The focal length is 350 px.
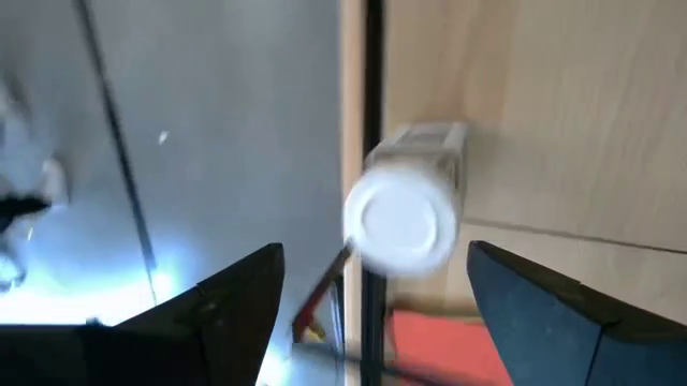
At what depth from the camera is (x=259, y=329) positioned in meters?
0.081

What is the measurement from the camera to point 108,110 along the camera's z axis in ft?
4.141

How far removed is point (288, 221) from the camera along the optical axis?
1100 millimetres

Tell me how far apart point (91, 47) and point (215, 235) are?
78.3 cm

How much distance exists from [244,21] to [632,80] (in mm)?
959

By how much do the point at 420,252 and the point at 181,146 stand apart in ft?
4.004

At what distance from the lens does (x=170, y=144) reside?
120.0cm

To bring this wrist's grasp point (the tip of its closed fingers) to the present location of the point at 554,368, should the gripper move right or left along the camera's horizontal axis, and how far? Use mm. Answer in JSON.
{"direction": "right", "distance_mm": 32}

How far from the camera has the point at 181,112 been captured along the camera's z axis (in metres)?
1.133

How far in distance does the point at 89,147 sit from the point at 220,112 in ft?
2.411

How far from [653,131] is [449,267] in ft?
0.549

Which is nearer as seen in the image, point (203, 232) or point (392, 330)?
point (392, 330)

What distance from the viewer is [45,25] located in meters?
1.252

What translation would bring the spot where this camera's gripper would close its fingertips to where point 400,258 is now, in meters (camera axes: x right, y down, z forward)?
(0.010, 0.004, 0.020)

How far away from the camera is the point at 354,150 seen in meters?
0.264

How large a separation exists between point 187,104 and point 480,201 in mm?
1116

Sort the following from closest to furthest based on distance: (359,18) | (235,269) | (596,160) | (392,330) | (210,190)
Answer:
1. (235,269)
2. (596,160)
3. (359,18)
4. (392,330)
5. (210,190)

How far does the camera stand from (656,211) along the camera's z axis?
0.610 ft

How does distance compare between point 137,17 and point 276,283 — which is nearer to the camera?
point 276,283

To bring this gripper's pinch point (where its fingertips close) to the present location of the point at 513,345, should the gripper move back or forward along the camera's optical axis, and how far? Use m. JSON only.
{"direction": "back", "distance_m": 0.025}

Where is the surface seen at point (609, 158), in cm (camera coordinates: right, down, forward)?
(14.2, -2.1, 18.5)

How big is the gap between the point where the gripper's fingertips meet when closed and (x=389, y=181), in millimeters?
29

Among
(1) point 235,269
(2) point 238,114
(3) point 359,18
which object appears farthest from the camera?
(2) point 238,114

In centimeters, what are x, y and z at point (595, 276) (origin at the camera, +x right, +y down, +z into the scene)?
(18.4, 5.9, 25.3)

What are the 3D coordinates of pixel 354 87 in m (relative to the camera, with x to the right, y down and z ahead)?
(0.006, -0.077, 0.245)

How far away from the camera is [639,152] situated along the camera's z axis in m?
0.180
